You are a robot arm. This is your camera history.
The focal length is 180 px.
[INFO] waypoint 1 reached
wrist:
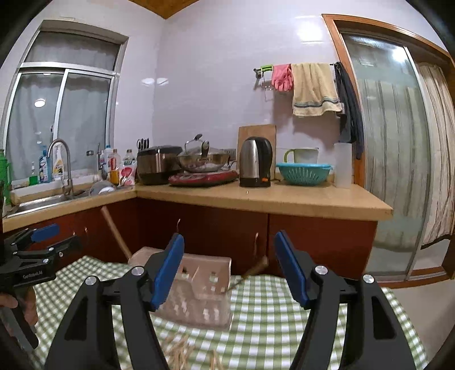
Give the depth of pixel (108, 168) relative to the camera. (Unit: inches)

41.6

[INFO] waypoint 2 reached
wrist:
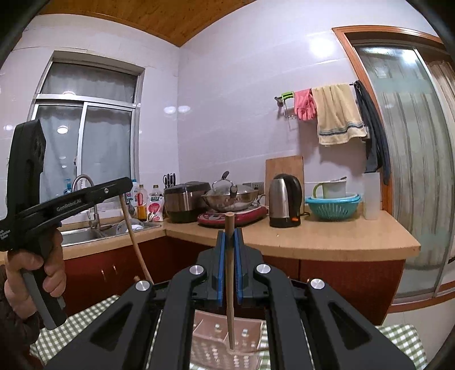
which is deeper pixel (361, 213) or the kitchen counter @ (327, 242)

pixel (361, 213)

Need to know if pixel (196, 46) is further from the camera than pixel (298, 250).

yep

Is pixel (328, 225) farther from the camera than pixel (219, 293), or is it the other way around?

pixel (328, 225)

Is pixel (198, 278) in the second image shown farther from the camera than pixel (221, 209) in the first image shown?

nope

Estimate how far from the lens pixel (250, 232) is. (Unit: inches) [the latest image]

28.3

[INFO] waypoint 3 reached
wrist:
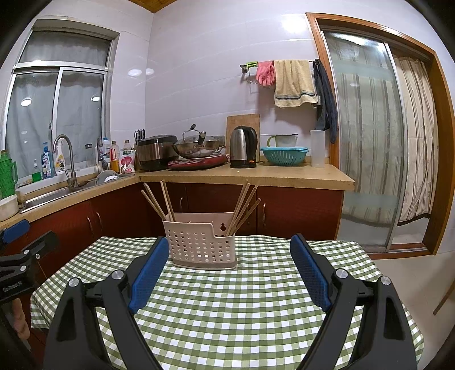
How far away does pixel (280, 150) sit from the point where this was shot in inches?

35.3

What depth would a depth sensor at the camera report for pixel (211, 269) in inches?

17.2

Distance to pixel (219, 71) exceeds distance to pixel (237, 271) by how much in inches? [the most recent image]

29.2

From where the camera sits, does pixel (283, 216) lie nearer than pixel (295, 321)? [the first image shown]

nope

